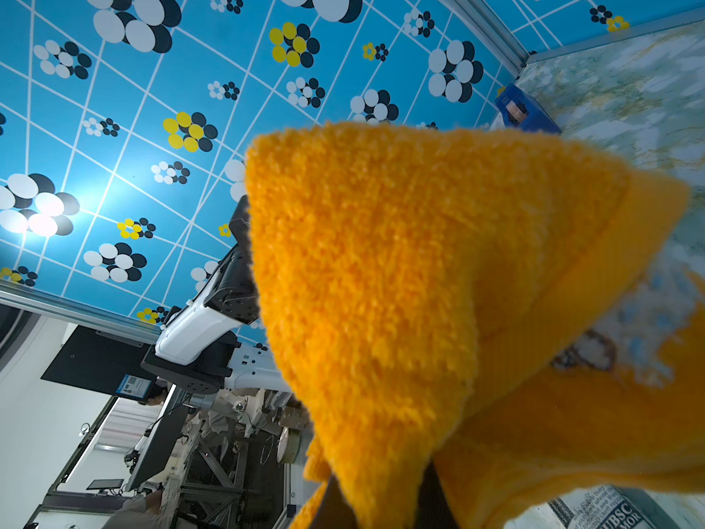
Question: Where along the depth axis is the surface at x=435, y=20, counting from the camera?
A: 105.9 centimeters
B: 65.7 centimeters
Answer: B

Question: Please compare the surface at x=429, y=113 and the surface at x=565, y=186 and say which is nearer to the camera.
A: the surface at x=429, y=113
B: the surface at x=565, y=186
Answer: B

Question: Which is the closer of the two, the surface at x=133, y=232 or the surface at x=633, y=26?
A: the surface at x=133, y=232
B: the surface at x=633, y=26
Answer: B

Question: Find the distance between the surface at x=53, y=38 and the camera.
A: 141.4 centimeters
B: 90.5 centimeters
C: 57.9 centimeters
Answer: C

